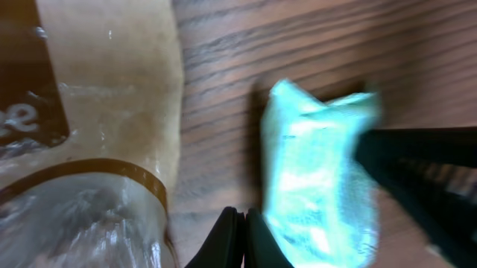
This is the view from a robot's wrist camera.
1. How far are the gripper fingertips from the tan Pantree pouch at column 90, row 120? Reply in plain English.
It's 67 millimetres.
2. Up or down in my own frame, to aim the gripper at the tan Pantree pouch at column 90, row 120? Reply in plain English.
Go up.
